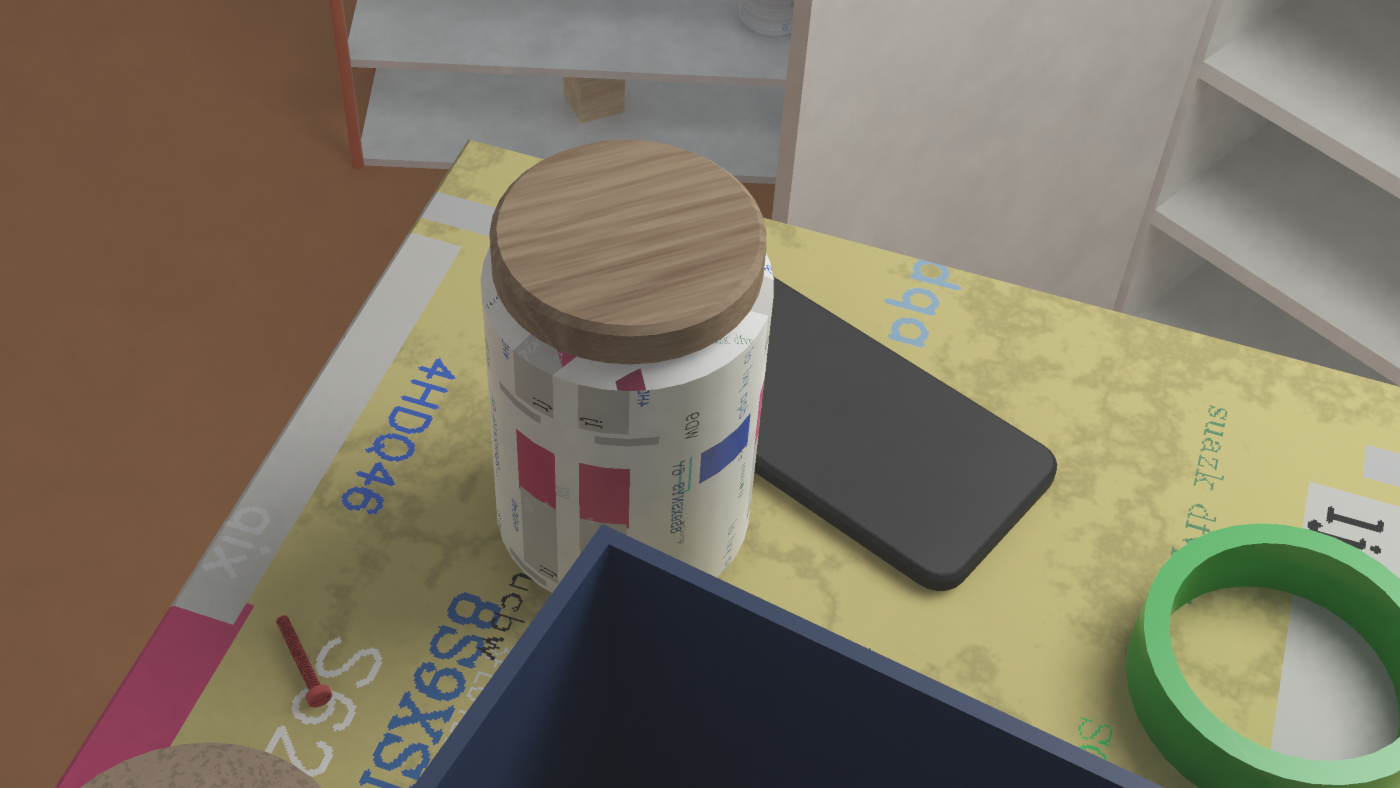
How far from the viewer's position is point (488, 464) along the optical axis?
1.962 feet

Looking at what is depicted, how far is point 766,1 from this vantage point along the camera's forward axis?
1.892m

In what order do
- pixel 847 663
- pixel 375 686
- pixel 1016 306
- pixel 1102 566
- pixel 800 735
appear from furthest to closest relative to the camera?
pixel 1016 306, pixel 1102 566, pixel 375 686, pixel 800 735, pixel 847 663

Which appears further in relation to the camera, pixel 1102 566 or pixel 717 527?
pixel 1102 566

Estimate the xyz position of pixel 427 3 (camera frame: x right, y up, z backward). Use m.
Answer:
(-0.294, 0.422, -1.943)

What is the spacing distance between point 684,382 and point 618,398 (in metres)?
0.018

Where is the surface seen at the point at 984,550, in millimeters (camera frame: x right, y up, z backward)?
(91, -50, -576)

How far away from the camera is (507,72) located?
188.7 cm

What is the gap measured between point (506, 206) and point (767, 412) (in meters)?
0.151

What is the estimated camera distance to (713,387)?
1.598ft

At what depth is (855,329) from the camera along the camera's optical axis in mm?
634

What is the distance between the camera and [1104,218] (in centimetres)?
147.5

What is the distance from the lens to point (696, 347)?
0.475 metres

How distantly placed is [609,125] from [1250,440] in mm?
1482

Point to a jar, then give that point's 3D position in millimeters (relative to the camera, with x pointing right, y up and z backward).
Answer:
(625, 354), at (-19, 10, -470)

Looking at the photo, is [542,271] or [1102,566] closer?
[542,271]

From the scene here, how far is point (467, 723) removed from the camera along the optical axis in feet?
1.311

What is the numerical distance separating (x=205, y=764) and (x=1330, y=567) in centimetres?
34.6
